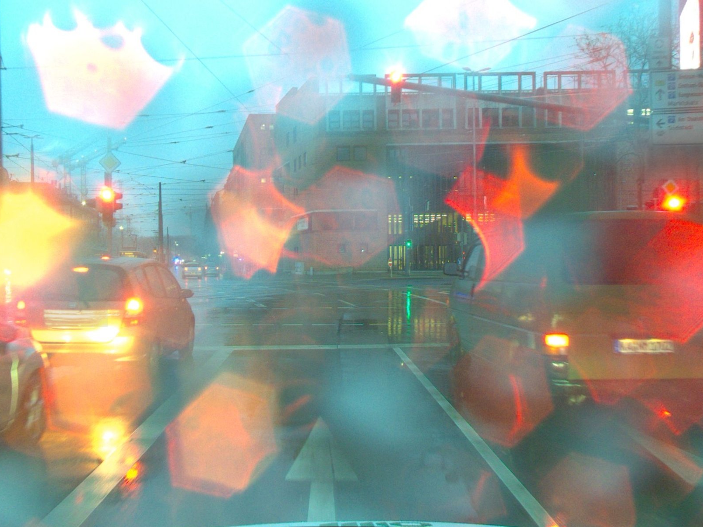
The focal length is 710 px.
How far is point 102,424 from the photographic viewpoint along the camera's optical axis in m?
8.05

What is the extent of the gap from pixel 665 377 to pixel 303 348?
719 centimetres

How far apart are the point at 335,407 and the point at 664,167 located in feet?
56.6

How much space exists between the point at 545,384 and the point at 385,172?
229ft

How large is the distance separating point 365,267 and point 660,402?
69.2 meters

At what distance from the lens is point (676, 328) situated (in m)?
6.12

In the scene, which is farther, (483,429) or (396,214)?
(396,214)

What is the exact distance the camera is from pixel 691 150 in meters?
21.1

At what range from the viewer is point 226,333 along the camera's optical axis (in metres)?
8.37

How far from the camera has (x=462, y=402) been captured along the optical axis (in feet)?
20.3

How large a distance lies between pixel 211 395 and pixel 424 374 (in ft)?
9.35

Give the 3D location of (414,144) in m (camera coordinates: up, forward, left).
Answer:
(12.00, 75.20, -6.70)

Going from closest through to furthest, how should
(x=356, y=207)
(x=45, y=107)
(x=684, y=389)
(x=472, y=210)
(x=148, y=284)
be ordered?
1. (x=684, y=389)
2. (x=148, y=284)
3. (x=45, y=107)
4. (x=472, y=210)
5. (x=356, y=207)

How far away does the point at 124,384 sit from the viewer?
8.18 m

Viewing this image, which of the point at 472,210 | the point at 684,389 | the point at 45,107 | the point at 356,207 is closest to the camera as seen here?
the point at 684,389

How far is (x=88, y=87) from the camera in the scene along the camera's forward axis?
18112 millimetres

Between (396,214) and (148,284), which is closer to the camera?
(148,284)

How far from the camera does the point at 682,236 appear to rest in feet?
20.2

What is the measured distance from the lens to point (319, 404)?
291 inches

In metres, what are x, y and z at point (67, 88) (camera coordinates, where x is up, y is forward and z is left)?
(4.25, 17.88, 7.21)

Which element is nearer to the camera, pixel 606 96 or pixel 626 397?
pixel 626 397

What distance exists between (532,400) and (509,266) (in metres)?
1.14

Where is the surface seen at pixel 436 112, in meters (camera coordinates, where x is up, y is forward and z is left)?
(15.49, 76.31, -9.19)
